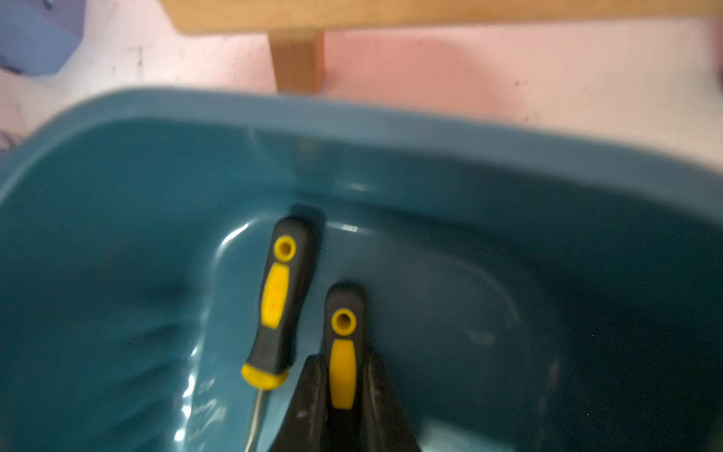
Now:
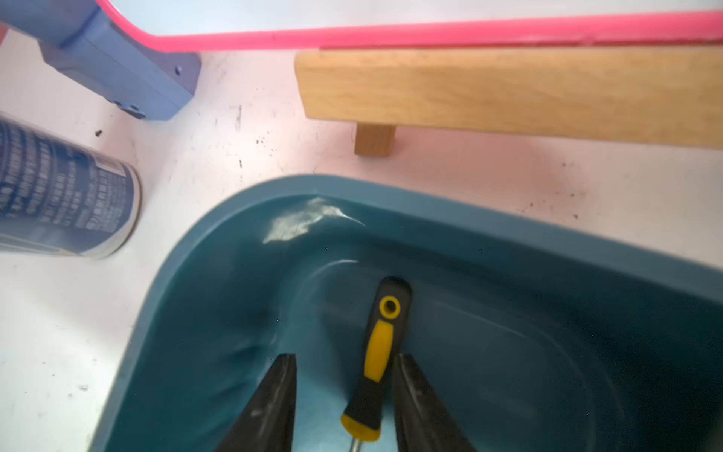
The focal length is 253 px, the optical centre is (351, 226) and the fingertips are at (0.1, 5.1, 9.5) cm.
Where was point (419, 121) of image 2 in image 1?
[316, 19]
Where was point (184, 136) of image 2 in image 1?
[78, 92]
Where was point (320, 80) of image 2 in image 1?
out of view
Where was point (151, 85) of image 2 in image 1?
[17, 26]
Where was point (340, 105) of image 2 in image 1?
[217, 8]
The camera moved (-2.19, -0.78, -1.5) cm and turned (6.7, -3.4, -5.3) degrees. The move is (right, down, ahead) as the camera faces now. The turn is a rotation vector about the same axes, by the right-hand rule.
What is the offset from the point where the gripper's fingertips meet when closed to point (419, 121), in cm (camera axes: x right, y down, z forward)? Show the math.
Same point in image 1: (316, 19)
Lens distortion: small
Corrected for the turn = (316, 19) rotated by (-6.7, 3.4, 5.3) degrees = (350, 64)
Parallax in x = 350 − 419 = -69 px
Pixels from centre = 350 − 351 = -1 px
Depth = (focal length × move right − pixels from centre × move ahead) ÷ parallax = (253 × (-2.19) − (-1) × (-1.5)) ÷ (-69) = (-554.07 − 1.5) ÷ (-69) = -555.57 ÷ (-69) = 8.1 cm
Right of the camera ≈ 2.2 cm
Down from the camera ≈ -3.1 cm
Offset = (right, down, depth) − fingertips = (2.2, -3.1, 8.1) − (0.1, 5.1, 9.5) = (2.1, -8.2, -1.4) cm
Between the fingers? no
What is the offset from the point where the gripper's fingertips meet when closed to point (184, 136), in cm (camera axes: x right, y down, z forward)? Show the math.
Same point in image 1: (78, 92)
Lens distortion: small
Corrected for the turn = (78, 92) rotated by (-6.7, 3.4, 5.3) degrees = (133, 113)
Parallax in x = 133 − 184 = -51 px
Pixels from centre = 133 − 351 = -218 px
Depth = (focal length × move right − pixels from centre × move ahead) ÷ parallax = (253 × (-2.19) − (-218) × (-1.5)) ÷ (-51) = (-554.07 − 327) ÷ (-51) = -881.07 ÷ (-51) = 17.3 cm
Right of the camera ≈ -11.4 cm
Down from the camera ≈ -5.7 cm
Offset = (right, down, depth) − fingertips = (-11.4, -5.7, 17.3) − (0.1, 5.1, 9.5) = (-11.5, -10.8, 7.8) cm
Between the fingers? no
